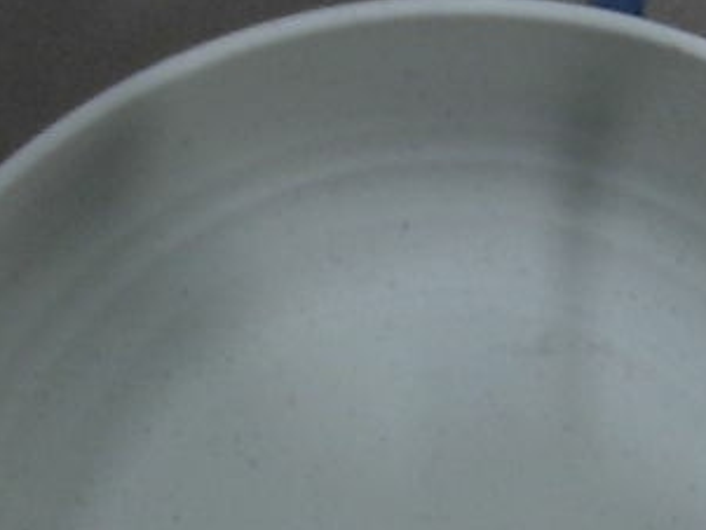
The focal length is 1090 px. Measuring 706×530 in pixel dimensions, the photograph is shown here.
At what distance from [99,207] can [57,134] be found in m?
0.015

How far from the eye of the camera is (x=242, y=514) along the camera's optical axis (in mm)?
190

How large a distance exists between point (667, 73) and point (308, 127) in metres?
0.060

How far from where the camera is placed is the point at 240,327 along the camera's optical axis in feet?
0.628

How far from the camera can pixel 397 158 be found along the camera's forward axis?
18.9cm

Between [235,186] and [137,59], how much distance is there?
0.099 feet

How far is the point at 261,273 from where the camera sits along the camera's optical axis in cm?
19.1

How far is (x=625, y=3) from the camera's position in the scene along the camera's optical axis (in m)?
0.199

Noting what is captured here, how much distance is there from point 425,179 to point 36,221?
65 mm

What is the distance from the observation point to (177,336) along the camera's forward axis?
0.191 metres

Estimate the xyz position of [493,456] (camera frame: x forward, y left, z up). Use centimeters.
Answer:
(18.9, -2.5, -3.4)

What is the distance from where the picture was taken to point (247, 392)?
191 millimetres

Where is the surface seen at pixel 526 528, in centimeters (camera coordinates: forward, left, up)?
(18.8, -3.1, -4.6)

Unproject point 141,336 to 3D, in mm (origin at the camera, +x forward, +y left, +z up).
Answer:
(191, 36, -12)

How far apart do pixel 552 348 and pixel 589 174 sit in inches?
1.23

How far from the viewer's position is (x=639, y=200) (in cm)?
18.9

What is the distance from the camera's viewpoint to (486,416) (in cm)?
18.9

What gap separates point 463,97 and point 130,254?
6.2 centimetres
